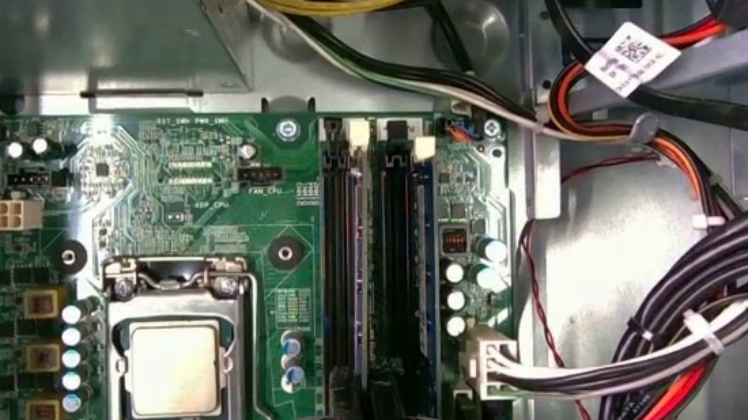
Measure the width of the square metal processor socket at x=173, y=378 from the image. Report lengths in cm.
The real-world width of the square metal processor socket at x=173, y=378 is close to 3.1 cm.
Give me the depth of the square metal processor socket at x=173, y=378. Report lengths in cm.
The distance from the camera to the square metal processor socket at x=173, y=378 is 18.2 cm.
